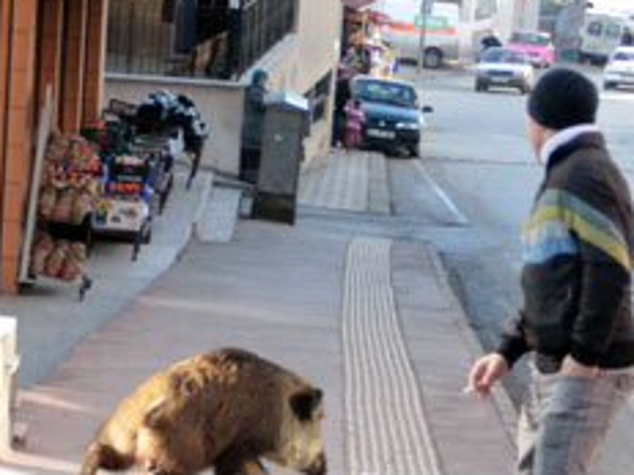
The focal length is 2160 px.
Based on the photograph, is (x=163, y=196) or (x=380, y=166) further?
(x=380, y=166)

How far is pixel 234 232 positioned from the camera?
25657 mm

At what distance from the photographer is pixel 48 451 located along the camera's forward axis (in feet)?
35.4

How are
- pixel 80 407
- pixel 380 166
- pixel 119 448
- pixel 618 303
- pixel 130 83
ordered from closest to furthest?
pixel 618 303 < pixel 119 448 < pixel 80 407 < pixel 130 83 < pixel 380 166

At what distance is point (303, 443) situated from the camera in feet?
28.3

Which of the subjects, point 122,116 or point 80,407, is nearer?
point 80,407

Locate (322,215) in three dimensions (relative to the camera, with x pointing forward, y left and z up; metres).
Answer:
(31.05, -0.08, 0.31)

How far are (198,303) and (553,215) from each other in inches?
477

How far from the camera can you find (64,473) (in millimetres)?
9913

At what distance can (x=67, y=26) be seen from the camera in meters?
21.0

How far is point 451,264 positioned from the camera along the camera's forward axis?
2511cm

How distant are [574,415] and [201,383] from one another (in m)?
2.62

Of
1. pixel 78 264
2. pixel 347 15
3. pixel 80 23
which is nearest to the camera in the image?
pixel 78 264

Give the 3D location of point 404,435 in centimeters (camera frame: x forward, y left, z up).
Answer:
(1254, -51, -115)

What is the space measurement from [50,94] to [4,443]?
8.63 m

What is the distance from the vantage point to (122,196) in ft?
63.6

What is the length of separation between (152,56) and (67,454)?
70.8ft

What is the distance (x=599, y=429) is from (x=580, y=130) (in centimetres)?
88

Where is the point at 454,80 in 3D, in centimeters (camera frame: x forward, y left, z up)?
(7428, -471, 537)

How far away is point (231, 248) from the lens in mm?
23760

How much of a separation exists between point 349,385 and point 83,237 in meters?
4.39

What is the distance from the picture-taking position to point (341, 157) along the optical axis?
43765mm
